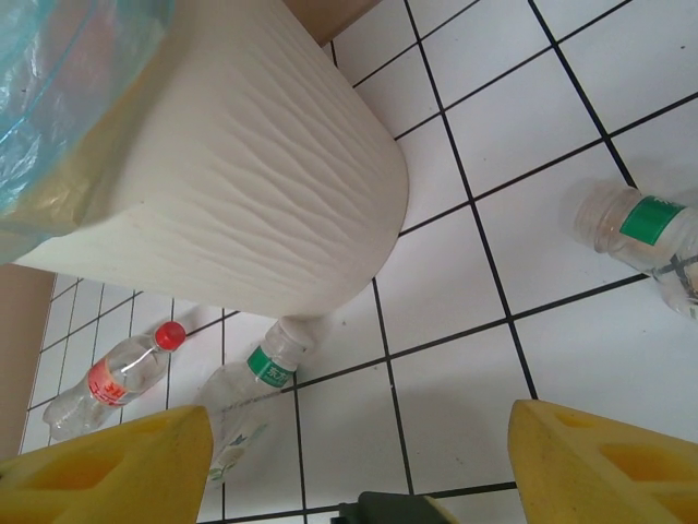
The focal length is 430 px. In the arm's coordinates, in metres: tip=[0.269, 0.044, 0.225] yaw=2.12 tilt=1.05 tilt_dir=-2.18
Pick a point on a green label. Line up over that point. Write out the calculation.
Green label: at (652, 213)
Where the gripper would land: (571, 453)
Error right in the picture ≈ 0.074 m
Error up in the picture ≈ 0.112 m
Picture right, in the arm's axes = (cos(yaw), sin(yaw)) = (cos(2.12), sin(2.12)) = (-0.522, 0.853)
Picture up, in the arm's axes = (-sin(yaw), cos(yaw)) = (-0.853, -0.522)
Move = error right · picture right + error up · picture up = 0.074 · (-0.522, 0.853) + 0.112 · (-0.853, -0.522) = (-0.134, 0.005) m
New position = tip + move = (0.269, 0.044) + (-0.134, 0.005) = (0.135, 0.049) m
Distance to move = √((-0.134)² + 0.005²) = 0.134 m
Lined up before the move (within 0.02 m)? 0.134 ≥ 0.02, so no
